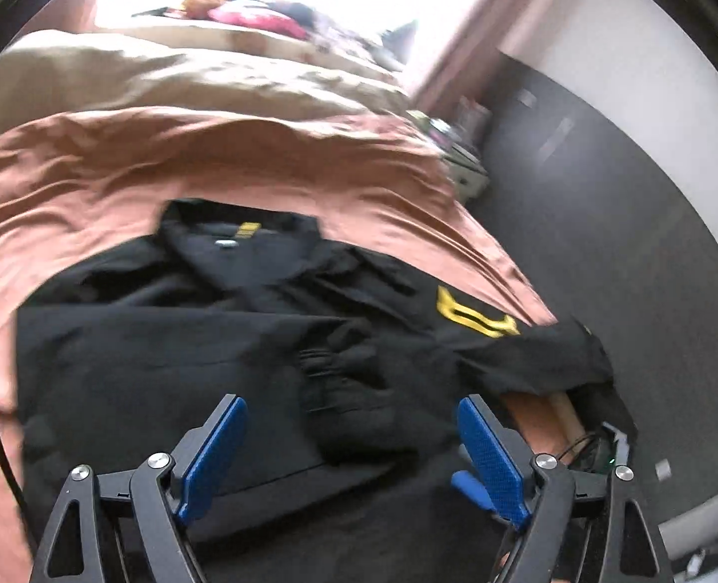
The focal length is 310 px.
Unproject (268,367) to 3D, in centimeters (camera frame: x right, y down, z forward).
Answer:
(-8.3, 7.0, 27.0)

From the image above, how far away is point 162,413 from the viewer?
19.8 cm

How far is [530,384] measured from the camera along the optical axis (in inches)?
15.48

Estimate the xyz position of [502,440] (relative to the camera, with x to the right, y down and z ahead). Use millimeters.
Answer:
(45, 45, 80)

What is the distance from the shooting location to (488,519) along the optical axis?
0.262 m

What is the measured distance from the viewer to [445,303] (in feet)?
1.556

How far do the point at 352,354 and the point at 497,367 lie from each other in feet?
0.774

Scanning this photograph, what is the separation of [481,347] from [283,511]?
0.343 meters

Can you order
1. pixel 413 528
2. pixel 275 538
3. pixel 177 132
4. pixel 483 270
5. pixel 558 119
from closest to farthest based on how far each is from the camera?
1. pixel 275 538
2. pixel 413 528
3. pixel 177 132
4. pixel 483 270
5. pixel 558 119

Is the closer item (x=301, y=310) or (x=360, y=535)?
(x=360, y=535)

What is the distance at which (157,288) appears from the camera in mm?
269

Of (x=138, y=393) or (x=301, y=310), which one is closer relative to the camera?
(x=138, y=393)

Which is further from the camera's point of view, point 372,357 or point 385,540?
point 372,357

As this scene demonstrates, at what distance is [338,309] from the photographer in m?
0.367

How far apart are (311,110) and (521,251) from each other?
1.243 metres

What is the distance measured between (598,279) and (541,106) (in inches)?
36.97

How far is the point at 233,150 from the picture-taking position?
0.456 metres

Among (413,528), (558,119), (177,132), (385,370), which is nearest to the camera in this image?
(413,528)

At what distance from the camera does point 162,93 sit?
47.3cm

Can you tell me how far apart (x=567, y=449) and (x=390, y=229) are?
1.684 ft

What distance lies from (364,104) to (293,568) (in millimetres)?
988

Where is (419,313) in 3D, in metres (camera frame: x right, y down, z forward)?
(0.088, 0.032, 0.438)

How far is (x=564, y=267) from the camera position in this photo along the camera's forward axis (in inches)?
49.13
